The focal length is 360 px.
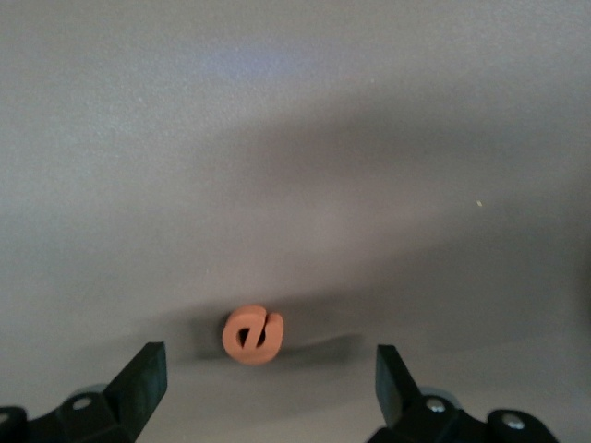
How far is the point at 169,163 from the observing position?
144 millimetres

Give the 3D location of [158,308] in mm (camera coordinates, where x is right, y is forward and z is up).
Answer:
(-63, 160, -39)

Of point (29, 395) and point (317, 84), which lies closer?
point (317, 84)

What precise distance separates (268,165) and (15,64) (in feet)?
0.340

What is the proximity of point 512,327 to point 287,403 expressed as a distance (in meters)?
0.110

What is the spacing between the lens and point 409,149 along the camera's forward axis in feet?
0.461

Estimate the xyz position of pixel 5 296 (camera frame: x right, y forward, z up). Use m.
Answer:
(-0.133, 0.160, -0.033)

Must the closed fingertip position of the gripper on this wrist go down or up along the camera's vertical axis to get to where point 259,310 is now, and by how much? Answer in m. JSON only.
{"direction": "up", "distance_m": 0.022}

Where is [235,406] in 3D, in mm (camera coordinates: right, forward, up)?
(-31, 173, -90)

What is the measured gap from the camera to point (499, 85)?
134mm

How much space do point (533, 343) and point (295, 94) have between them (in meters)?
0.152

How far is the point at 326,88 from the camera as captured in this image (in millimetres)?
135

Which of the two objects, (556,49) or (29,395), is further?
(29,395)

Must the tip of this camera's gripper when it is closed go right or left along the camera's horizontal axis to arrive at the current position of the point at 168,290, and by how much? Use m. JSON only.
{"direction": "left", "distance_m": 0.047}

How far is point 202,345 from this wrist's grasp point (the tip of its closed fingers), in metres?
0.033

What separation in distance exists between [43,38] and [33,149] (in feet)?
0.139

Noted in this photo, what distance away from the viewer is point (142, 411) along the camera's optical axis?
0.127 m

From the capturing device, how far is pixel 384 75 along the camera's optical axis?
13.4 centimetres

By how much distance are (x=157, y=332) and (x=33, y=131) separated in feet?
0.324

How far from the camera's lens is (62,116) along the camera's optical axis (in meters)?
0.140

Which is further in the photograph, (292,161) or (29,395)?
(29,395)

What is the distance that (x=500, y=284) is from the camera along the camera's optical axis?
15.4 centimetres

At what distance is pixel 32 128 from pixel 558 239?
220mm

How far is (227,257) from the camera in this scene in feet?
0.504

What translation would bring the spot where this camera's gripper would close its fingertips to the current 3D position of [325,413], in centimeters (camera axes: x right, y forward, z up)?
(2.4, 1.0, -3.4)
